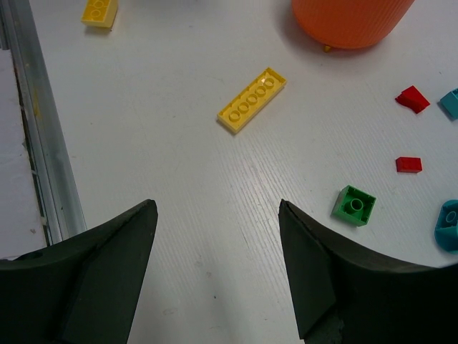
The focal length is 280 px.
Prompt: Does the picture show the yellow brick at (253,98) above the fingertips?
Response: yes

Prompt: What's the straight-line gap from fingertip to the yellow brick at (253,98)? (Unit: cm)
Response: approx. 23.2 centimeters

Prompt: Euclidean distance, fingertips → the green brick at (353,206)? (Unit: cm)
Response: approx. 21.0 centimeters

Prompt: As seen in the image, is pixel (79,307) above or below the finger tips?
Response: below

